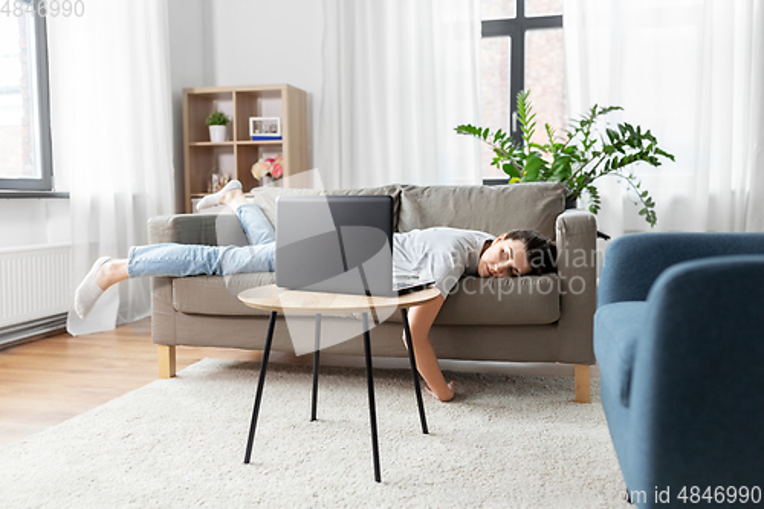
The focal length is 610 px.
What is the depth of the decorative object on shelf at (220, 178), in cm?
413.7
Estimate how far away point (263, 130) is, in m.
4.055
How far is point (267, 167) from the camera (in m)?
4.012
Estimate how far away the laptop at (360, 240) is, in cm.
144.3
